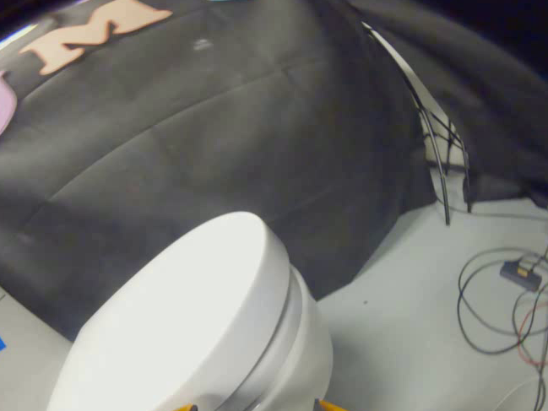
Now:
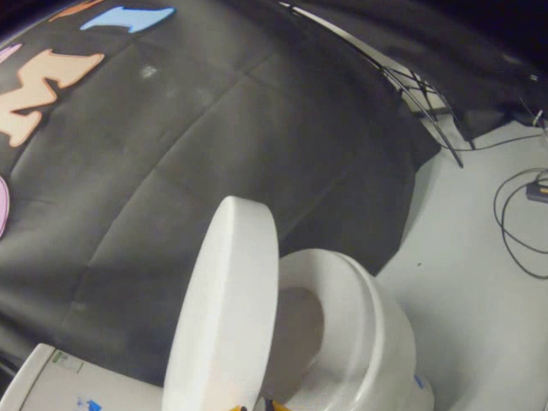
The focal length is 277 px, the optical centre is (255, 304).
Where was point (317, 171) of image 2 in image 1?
[303, 181]
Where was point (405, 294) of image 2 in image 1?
[341, 328]
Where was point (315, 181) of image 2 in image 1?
[297, 189]
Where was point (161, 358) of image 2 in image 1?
[82, 314]
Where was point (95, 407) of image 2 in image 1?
[0, 344]
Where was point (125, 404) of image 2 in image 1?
[30, 350]
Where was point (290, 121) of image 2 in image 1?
[302, 125]
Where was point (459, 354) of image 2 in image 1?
[369, 397]
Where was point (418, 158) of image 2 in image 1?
[409, 202]
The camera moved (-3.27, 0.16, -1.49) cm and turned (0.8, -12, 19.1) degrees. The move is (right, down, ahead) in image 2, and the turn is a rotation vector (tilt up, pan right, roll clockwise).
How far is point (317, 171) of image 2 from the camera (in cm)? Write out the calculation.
Match in image 1: (303, 181)
Lens distortion: too large to triangulate
Estimated depth: about 61.2 cm
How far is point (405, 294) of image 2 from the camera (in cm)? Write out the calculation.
Match in image 1: (341, 328)
Lens distortion: too large to triangulate
Estimated depth: about 68.6 cm
